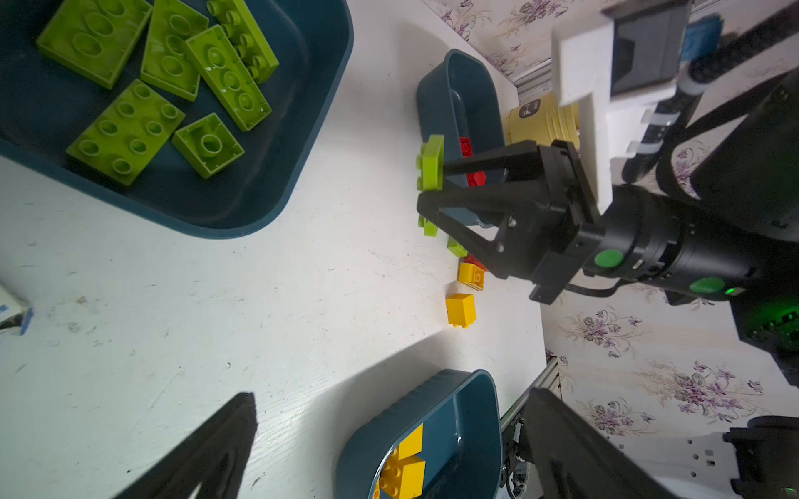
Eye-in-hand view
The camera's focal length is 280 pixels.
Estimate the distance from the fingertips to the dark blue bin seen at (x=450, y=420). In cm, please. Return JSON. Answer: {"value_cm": 38.9}
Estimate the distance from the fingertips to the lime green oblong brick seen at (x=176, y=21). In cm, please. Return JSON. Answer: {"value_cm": 28.3}
